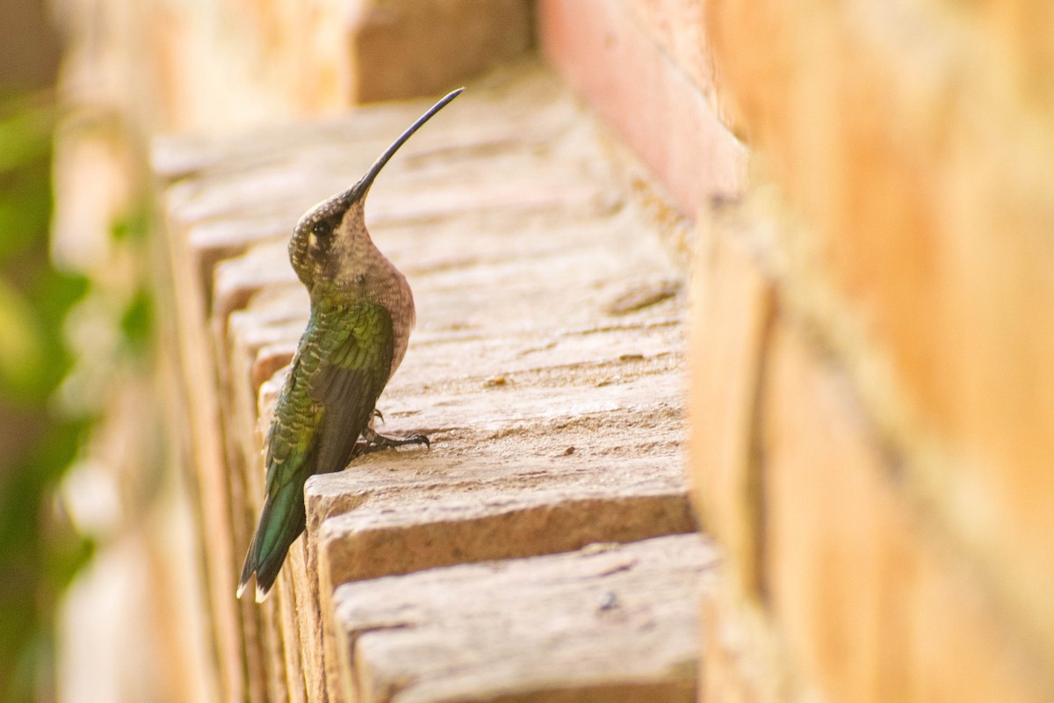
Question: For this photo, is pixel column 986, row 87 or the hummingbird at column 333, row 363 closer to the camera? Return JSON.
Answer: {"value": "pixel column 986, row 87"}

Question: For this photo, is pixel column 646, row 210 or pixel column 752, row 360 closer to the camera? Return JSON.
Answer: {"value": "pixel column 752, row 360"}

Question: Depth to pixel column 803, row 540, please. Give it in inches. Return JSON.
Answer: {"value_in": 10.2}

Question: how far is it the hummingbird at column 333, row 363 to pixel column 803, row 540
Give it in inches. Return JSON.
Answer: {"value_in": 6.9}

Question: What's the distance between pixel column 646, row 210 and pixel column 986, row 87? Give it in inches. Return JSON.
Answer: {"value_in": 11.6}

